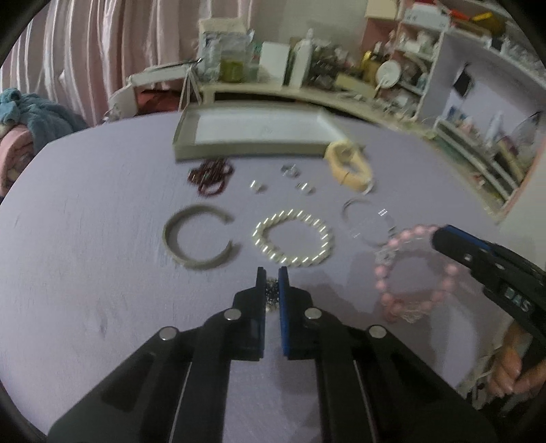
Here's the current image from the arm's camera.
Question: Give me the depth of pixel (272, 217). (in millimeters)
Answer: 202

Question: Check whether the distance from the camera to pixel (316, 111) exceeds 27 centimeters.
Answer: yes

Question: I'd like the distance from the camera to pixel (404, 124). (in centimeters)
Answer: 71.5

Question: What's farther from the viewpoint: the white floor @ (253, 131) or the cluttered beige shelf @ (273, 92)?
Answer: cluttered beige shelf

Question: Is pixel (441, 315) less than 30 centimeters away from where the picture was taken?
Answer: yes

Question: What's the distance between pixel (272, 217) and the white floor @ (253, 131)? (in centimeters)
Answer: 20.5

